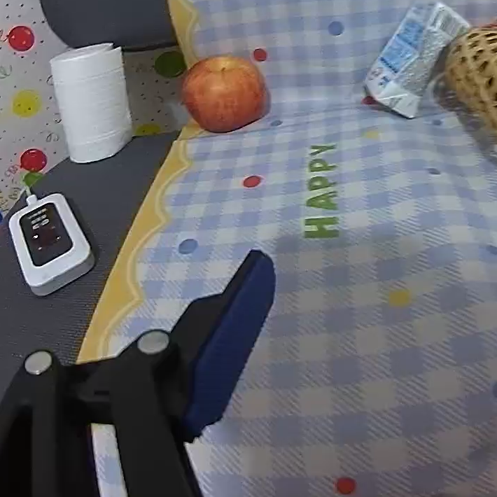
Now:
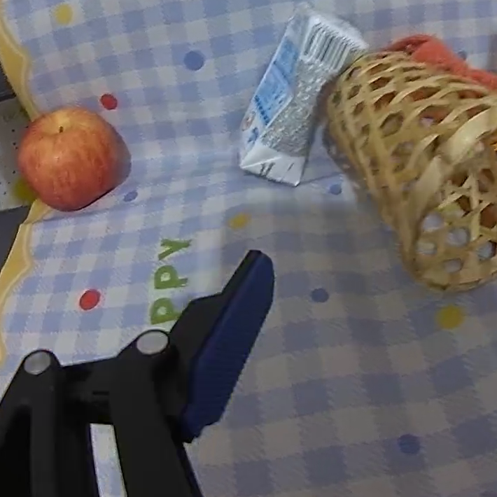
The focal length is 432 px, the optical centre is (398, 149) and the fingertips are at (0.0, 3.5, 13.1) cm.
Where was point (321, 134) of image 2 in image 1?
[435, 82]
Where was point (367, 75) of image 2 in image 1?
[483, 36]
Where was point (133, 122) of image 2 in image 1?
[277, 72]
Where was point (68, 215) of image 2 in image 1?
[220, 135]
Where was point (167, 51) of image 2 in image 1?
[315, 20]
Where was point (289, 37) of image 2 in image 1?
[411, 18]
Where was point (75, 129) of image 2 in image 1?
[238, 69]
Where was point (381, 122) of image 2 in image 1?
[496, 59]
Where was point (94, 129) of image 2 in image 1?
[253, 71]
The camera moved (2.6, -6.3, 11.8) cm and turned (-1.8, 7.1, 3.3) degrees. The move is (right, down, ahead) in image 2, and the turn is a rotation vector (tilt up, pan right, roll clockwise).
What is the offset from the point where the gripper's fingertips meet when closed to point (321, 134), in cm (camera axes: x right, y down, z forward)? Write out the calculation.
Match in image 1: (435, 82)
Lens distortion: small
Corrected for the turn = (435, 82) rotated by (1.8, -7.1, -3.3) degrees = (377, 68)
Disparity in y = 68 - 134 = -66 px
Pixels from centre = 68 - 149 = -81 px
Depth = (focal length · move down - pixels from centre · move ahead) / disparity = (432 · (-6.3) - (-81) · 11.8) / (-66) = (-2721.6 - (-955.8)) / (-66) = -1765.8 / (-66) = 26.8 cm
Right of the camera = (x - centre x) · depth / focal length = (321 - 398) · 26.8 / 432 = -4.8 cm
Down from the camera = (y - centre y) · depth / focal length = (134 - 149) · 26.8 / 432 = -0.9 cm
From the fingertips = (right, down, depth) - fingertips = (-4.8, -0.9, 26.8) - (0.0, 3.5, 13.1) = (-4.8, -4.4, 13.7) cm
Between the fingers? no
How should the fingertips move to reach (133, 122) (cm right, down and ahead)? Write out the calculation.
Match in image 1: (277, 72)
Lens distortion: too large to triangulate
Estimated depth ≈ 29.0 cm
Right of the camera ≈ -20.6 cm
Down from the camera ≈ -2.1 cm
From the fingertips = (right, down, depth) - fingertips = (-20.6, -2.1, 29.0) - (0.0, 3.5, 13.1) = (-20.6, -5.6, 15.9) cm
Between the fingers? no
